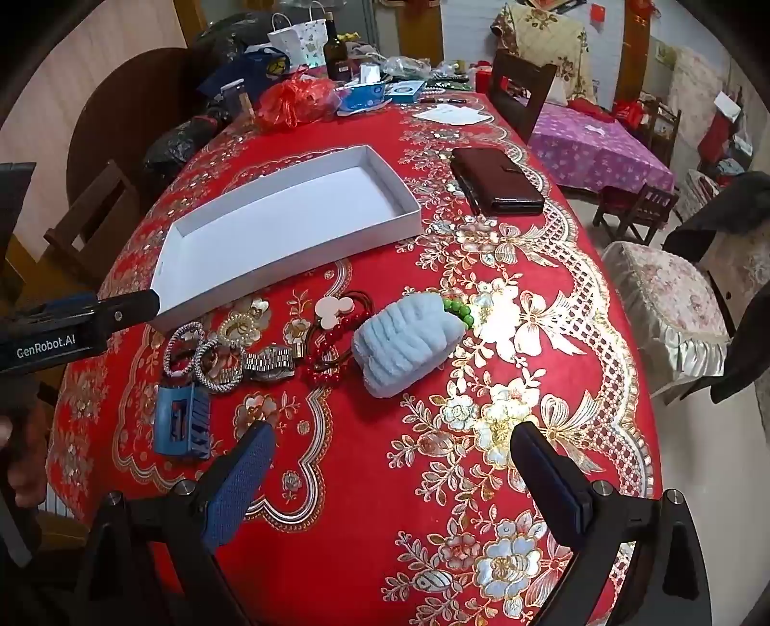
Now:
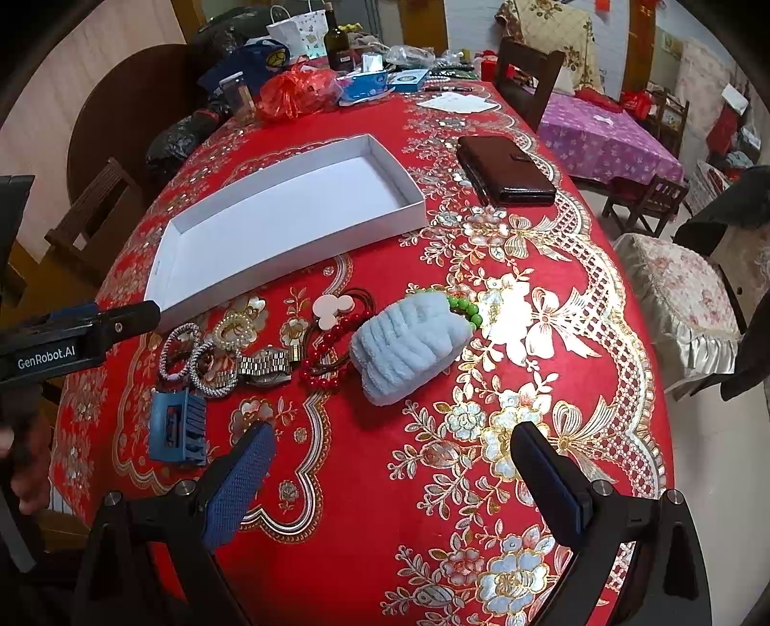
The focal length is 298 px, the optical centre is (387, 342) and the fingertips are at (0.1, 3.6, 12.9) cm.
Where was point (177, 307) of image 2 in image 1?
[181, 307]
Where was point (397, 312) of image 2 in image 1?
[396, 310]
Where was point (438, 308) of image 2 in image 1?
[433, 307]
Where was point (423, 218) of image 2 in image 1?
[418, 226]
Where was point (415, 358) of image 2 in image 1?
[413, 351]
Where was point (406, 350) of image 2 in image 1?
[405, 345]
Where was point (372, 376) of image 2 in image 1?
[373, 369]
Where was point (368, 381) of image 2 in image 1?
[370, 373]
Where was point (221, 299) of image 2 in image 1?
[225, 300]
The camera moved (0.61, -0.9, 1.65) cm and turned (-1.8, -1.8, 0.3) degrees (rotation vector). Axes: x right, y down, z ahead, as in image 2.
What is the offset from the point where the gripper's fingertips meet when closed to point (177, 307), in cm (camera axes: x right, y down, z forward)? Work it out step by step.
Same point in image 1: (181, 307)
Lens distortion: too large to triangulate
Depth by eye: about 25.4 cm
Right of the camera: about -22.0 cm
Down from the camera: about -3.6 cm
From the fingertips = (right, down, depth) - fingertips = (-22.0, -3.6, 25.4) - (0.1, 3.6, 12.9) = (-22.1, -7.2, 12.5) cm
Between the fingers? no
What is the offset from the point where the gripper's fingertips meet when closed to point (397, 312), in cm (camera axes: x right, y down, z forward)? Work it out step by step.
Same point in image 1: (396, 310)
Lens distortion: too large to triangulate
Depth by eye: about 18.3 cm
Right of the camera = (x - centre x) * depth / focal length = (397 - 387) * 18.3 / 298 = 0.6 cm
Down from the camera = (y - centre y) * depth / focal length = (312 - 342) * 18.3 / 298 = -1.8 cm
From the fingertips = (right, down, depth) - fingertips = (0.6, -1.8, 18.3) - (0.1, 3.6, 12.9) = (0.5, -5.4, 5.4) cm
Between the fingers? no
